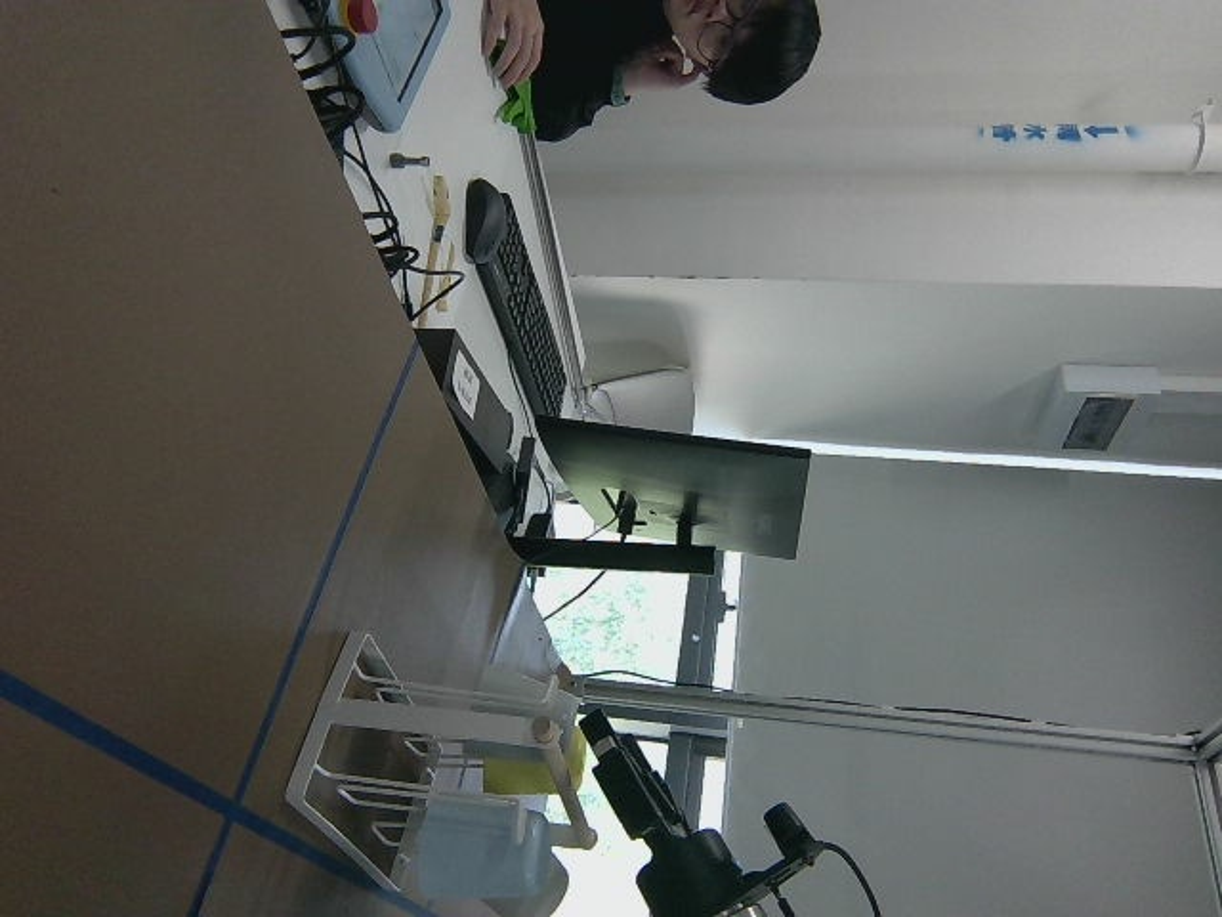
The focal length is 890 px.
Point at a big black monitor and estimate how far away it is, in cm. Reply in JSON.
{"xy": [701, 495], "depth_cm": 114.1}
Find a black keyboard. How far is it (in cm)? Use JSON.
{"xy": [506, 277], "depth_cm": 125.1}
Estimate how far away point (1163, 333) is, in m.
2.263
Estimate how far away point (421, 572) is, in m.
0.809
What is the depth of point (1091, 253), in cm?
220.6
